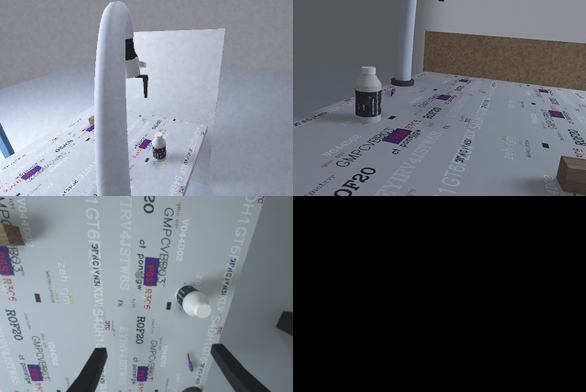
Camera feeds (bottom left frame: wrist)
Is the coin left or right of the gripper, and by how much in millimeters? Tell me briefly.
Roughly 30 mm left.
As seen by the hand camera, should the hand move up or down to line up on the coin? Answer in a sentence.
Go up to aim at the coin.
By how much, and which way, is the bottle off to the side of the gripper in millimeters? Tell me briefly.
87 mm right, more or less.
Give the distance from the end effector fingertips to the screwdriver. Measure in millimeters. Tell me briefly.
397 mm from the fingertips.
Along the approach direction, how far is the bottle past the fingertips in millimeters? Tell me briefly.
169 mm in the pointing direction.
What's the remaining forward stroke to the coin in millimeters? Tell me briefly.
263 mm ahead.
